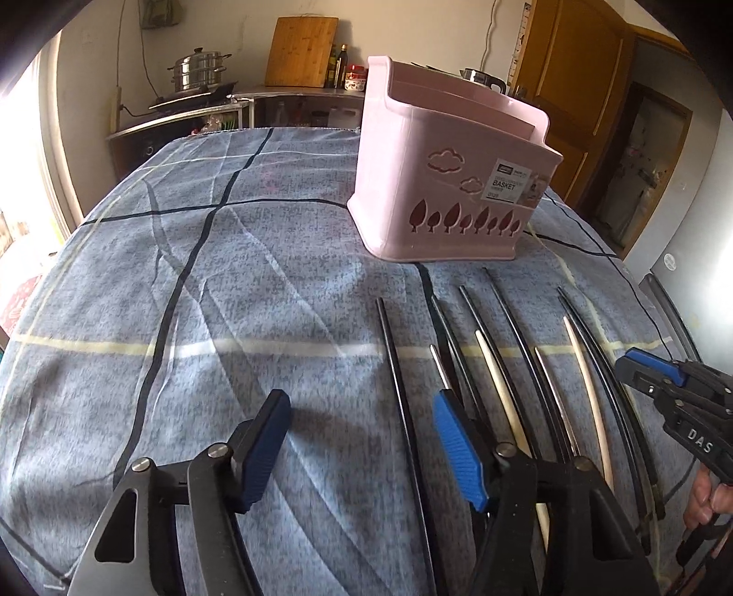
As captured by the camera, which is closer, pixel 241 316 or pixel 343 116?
pixel 241 316

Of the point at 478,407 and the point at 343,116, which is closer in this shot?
the point at 478,407

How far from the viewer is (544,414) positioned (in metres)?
0.13

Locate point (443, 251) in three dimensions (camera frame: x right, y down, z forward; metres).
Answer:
(0.061, -0.053, 0.207)

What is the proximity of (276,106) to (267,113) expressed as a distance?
0.183 ft

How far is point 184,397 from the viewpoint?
113mm

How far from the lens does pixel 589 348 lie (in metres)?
0.17

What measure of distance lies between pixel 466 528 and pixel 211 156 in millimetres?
467

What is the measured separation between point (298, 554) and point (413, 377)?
0.10 meters

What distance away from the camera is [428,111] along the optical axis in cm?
11.8

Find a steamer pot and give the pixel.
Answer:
[197,74]

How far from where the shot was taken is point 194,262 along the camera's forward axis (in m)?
0.17

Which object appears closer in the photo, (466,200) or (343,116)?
(466,200)

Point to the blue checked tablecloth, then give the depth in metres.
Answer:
[206, 293], 0.153 metres

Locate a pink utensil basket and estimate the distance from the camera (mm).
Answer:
(449, 183), 160 mm

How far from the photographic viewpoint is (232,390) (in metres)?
0.12

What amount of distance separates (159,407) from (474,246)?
0.24 metres

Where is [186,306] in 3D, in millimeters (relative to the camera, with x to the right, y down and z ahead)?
(-105, -8, 145)

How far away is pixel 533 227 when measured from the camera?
281 mm

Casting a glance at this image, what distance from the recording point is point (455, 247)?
0.683 ft
